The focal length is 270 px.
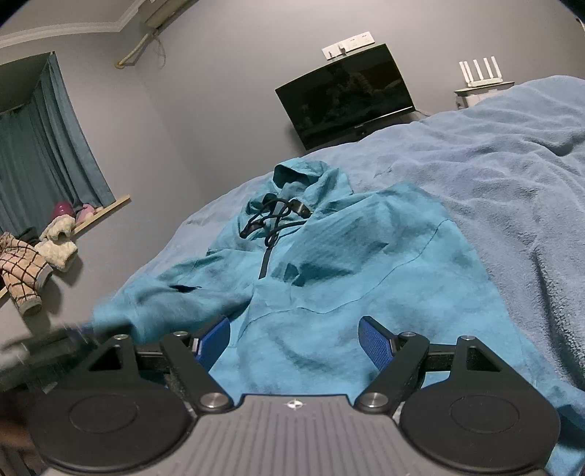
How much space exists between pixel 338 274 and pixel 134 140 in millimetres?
2345

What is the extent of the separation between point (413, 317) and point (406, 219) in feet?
0.423

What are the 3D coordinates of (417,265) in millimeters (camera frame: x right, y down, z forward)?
(130, 11, 268)

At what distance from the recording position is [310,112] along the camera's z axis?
1.696 meters

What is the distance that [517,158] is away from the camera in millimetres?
272

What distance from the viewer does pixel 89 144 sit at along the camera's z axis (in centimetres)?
151.9

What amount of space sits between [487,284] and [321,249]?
0.202 meters

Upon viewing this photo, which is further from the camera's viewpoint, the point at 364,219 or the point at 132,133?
the point at 132,133

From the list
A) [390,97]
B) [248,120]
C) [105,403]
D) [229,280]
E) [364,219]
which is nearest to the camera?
[105,403]

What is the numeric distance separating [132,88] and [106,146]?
757mm

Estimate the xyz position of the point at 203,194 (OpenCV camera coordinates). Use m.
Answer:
(-0.894, -0.591, 2.531)

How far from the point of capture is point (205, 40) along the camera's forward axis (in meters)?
1.693

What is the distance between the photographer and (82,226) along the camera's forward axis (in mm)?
1384

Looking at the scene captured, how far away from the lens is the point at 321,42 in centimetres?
155.6

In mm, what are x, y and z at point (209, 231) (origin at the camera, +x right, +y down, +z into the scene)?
(-260, -70, 802)

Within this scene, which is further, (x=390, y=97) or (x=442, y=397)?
(x=390, y=97)

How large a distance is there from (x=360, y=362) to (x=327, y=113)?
5.913 ft

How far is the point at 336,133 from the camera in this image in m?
1.743

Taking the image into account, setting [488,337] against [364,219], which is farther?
[364,219]

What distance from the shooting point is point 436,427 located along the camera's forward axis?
0.044 metres

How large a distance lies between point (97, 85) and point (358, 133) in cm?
225.1

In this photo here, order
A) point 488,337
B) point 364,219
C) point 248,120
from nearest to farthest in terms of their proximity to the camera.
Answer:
point 488,337, point 364,219, point 248,120

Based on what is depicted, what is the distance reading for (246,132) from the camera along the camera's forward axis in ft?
6.889
